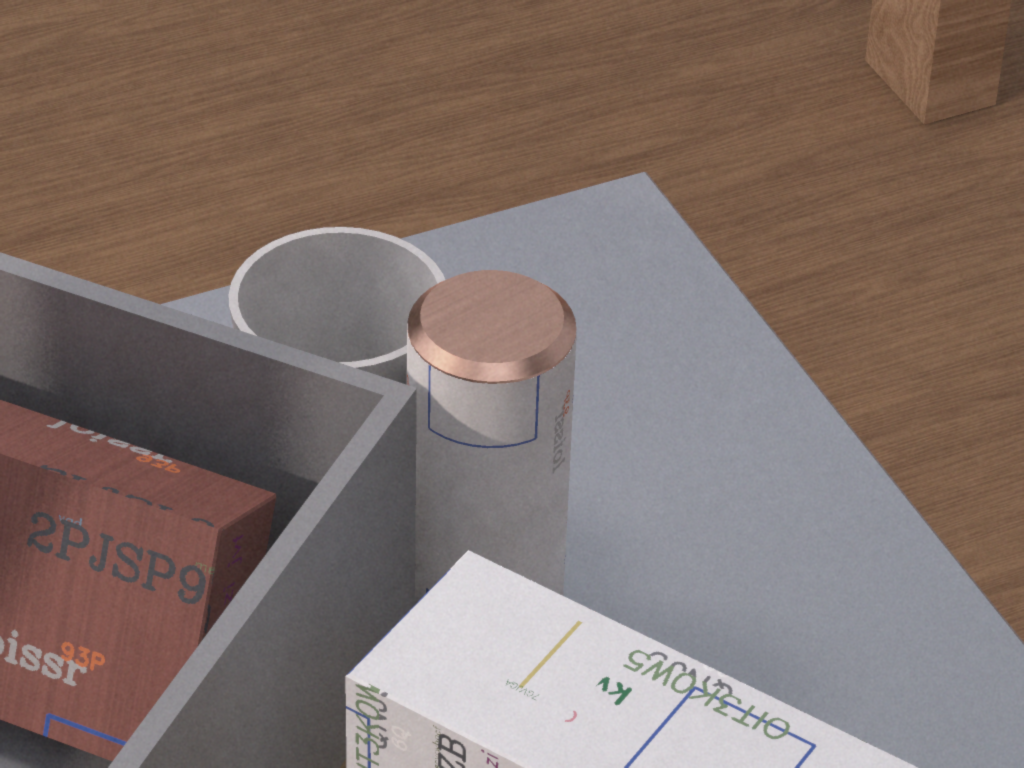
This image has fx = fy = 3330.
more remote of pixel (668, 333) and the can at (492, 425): pixel (668, 333)
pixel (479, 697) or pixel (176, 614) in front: pixel (479, 697)
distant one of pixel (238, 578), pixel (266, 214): pixel (266, 214)
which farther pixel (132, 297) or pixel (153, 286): pixel (153, 286)
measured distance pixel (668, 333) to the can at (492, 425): 8.7 inches
